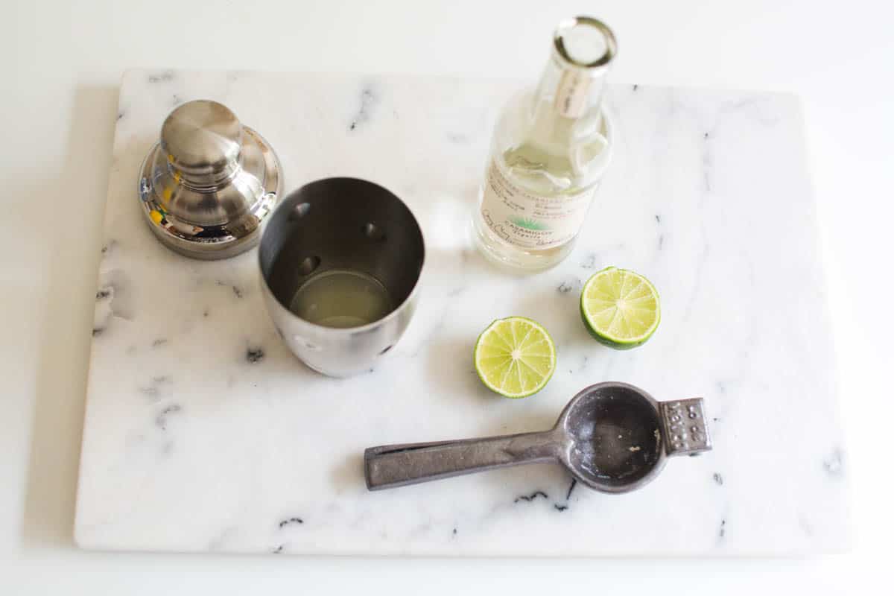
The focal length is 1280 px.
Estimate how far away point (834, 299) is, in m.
0.826
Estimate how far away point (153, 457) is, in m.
0.746
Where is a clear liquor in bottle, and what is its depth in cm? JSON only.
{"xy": [548, 155], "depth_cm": 71.6}
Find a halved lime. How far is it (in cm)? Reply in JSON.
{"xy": [620, 308], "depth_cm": 76.1}
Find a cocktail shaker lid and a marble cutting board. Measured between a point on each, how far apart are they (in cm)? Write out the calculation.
Cocktail shaker lid: at (209, 182), depth: about 73.9 cm
Marble cutting board: at (305, 430), depth: about 75.4 cm
Difference across the image: about 15.5 cm
Depth difference = 75.4 - 73.9 = 1.5 cm
Straight-line distance = sqrt(difference across the image^2 + depth difference^2) = sqrt(15.5^2 + 1.5^2) = 15.6 cm
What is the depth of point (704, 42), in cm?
86.7
